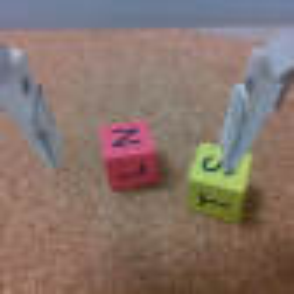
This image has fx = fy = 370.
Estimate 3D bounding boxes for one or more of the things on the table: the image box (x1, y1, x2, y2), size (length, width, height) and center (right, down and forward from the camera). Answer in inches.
- yellow letter cube: [189, 144, 252, 224], [1.4, 1.3, 1.4], [1.9, 1.0, 9.6] in
- red letter cube: [98, 119, 158, 189], [1.4, 1.3, 1.4], [-0.5, 0.3, 10.4] in

